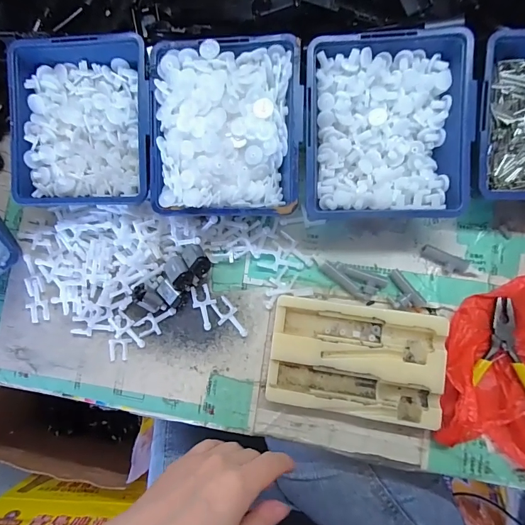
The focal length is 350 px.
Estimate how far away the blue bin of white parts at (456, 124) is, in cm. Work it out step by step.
Endpoints: (393, 31), (392, 217)
Physical size ≈ 15.3 cm
Size in the image = √((393 - 392)² + (217 - 31)²) = 186 px
Depth = focal length × physical size / size in the image = 350 × 15.3 / 186 = 28.8 cm
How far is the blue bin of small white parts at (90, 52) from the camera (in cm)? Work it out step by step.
Endpoints: (80, 36), (80, 204)
Physical size ≈ 15.2 cm
Size in the image = 204 - 36 = 168 px
Depth = focal length × physical size / size in the image = 350 × 15.2 / 168 = 31.7 cm
